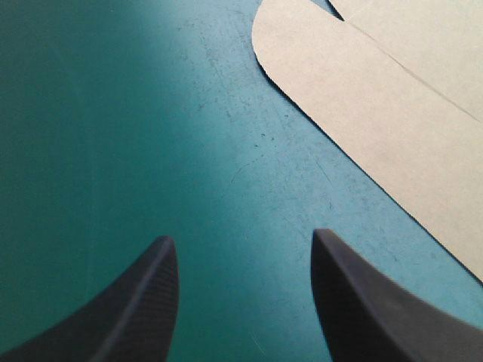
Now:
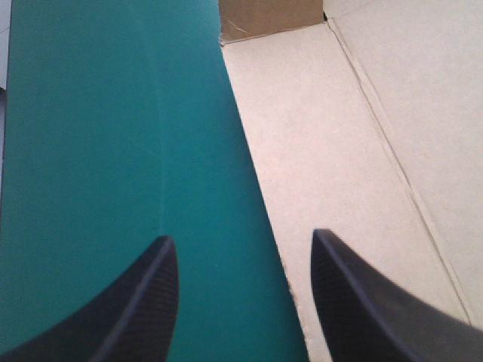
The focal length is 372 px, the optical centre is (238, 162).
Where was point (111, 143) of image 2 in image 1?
[39, 210]
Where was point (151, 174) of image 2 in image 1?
[80, 242]
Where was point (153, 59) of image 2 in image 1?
[89, 125]
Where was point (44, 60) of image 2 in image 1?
out of view
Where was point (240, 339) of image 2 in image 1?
out of view
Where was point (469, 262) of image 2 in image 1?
hidden
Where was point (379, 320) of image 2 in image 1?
on the gripper
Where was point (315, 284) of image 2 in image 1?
on the gripper
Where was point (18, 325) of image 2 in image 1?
out of view
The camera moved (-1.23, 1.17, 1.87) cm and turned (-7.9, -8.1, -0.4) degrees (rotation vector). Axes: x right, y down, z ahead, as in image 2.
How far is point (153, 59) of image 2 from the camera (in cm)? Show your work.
Same point in image 1: (89, 125)
Lens distortion: small
Corrected for the turn = (89, 125) rotated by (7.9, 8.1, 0.4) degrees = (145, 74)
Parallax in y = 74 − 59 = 15 px
Pixels from centre = 74 − 162 = -88 px
Depth = (focal length × move down − pixels from centre × move ahead) / parallax = (372 × 1.17 − (-88) × 1.87) / 15 = (435.24 − (-164.56)) / 15 = 599.8 / 15 = 40.0 cm
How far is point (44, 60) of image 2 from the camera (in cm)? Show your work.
Same point in image 1: out of view, so can't triangulate
Estimated depth ≈ 46.8 cm
